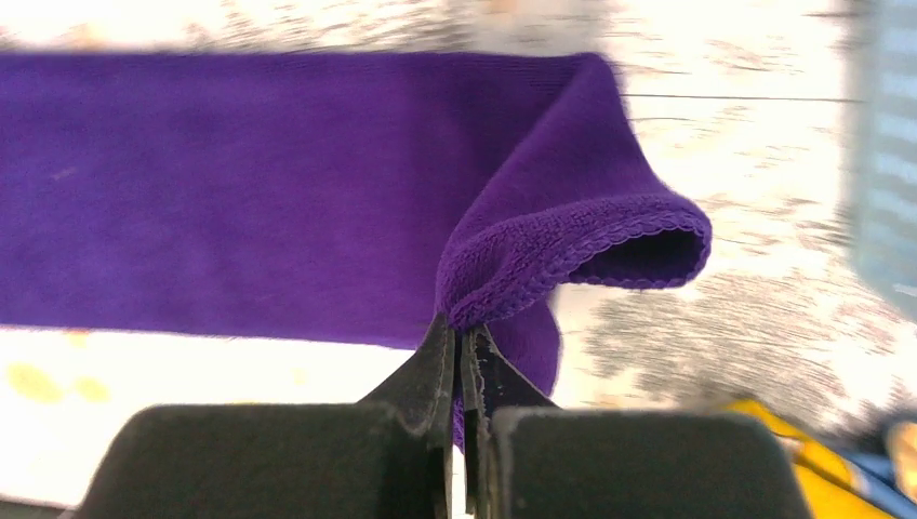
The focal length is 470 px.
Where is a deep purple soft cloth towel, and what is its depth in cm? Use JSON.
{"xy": [319, 197], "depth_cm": 22.7}
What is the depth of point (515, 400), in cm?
7.9
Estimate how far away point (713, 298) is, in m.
0.233
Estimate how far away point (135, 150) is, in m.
0.226
